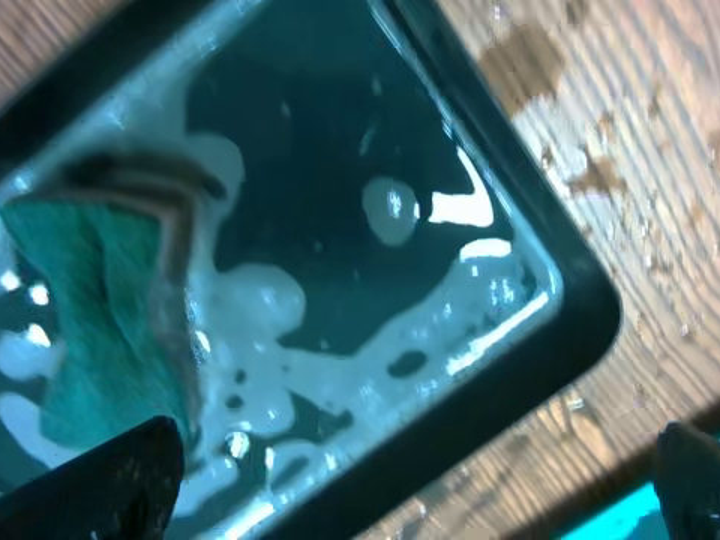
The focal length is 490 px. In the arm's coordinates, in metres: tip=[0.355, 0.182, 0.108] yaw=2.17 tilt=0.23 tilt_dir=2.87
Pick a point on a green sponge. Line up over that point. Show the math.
Green sponge: pixel (102, 324)
Going straight down, the gripper lands at: (369, 272)
Gap right in the image ≈ -0.096 m
Gap up in the image ≈ -0.012 m
Image right, in the arm's axes = (cos(yaw), sin(yaw)) = (cos(2.17), sin(2.17)) = (-0.564, 0.826)
Image up, in the arm's axes = (-sin(yaw), cos(yaw)) = (-0.826, -0.564)
Move = gap right · image right + gap up · image up = -0.096 · (-0.564, 0.826) + (-0.012) · (-0.826, -0.564) = (0.064, -0.073) m
Goal = tip + move = (0.355, 0.182) + (0.064, -0.073) = (0.419, 0.109) m
Length of the move = √(0.064² + (-0.073)²) = 0.097 m
Lined up already (within 0.02 m)? 0.097 ≥ 0.02, so no
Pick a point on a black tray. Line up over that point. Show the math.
Black tray: pixel (386, 225)
Going straight down, the gripper lands at: (369, 272)
Gap right in the image ≈ 0.007 m
Gap up in the image ≈ 0.019 m
Image right, in the arm's axes = (cos(yaw), sin(yaw)) = (cos(2.17), sin(2.17)) = (-0.564, 0.826)
Image up, in the arm's axes = (-sin(yaw), cos(yaw)) = (-0.826, -0.564)
Move = gap right · image right + gap up · image up = 0.007 · (-0.564, 0.826) + 0.019 · (-0.826, -0.564) = (-0.020, -0.005) m
Goal = tip + move = (0.355, 0.182) + (-0.020, -0.005) = (0.335, 0.177) m
Length of the move = √((-0.020)² + (-0.005)²) = 0.021 m
Lined up already (within 0.02 m)? 0.021 ≥ 0.02, so no
